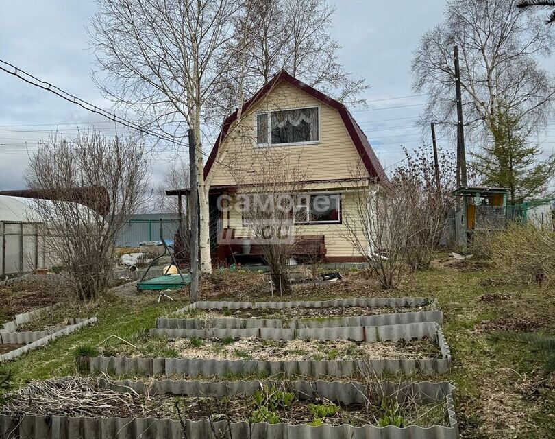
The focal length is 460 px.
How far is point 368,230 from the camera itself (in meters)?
9.48

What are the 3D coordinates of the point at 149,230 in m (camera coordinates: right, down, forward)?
(-8.08, 0.71, 29.00)

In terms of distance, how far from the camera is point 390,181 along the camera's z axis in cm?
1118

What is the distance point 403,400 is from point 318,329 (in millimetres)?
2316

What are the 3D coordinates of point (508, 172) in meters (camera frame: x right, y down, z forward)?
(9.49, -1.93, 18.98)

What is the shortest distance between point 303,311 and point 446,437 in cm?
493

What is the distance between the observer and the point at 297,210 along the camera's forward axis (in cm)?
995

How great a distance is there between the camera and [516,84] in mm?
23906

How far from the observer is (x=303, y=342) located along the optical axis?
227 inches

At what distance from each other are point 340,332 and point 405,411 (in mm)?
2356

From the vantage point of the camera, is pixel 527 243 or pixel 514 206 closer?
pixel 527 243

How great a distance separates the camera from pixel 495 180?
19.5 metres

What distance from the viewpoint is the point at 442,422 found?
10.6ft

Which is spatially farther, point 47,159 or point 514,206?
point 514,206

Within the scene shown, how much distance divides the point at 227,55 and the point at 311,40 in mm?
9189

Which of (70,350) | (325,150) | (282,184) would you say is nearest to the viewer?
(70,350)

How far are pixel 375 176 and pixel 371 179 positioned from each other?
4.47 ft

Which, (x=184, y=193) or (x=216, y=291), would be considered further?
(x=184, y=193)

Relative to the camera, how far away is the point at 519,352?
15.3ft

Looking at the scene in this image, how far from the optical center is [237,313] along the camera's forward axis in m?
7.95

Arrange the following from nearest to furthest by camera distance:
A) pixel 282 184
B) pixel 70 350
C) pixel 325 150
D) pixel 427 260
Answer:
pixel 70 350 < pixel 282 184 < pixel 427 260 < pixel 325 150

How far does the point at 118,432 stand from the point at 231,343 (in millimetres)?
2611

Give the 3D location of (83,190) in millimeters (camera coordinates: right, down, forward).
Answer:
(-4143, -623, 9867)
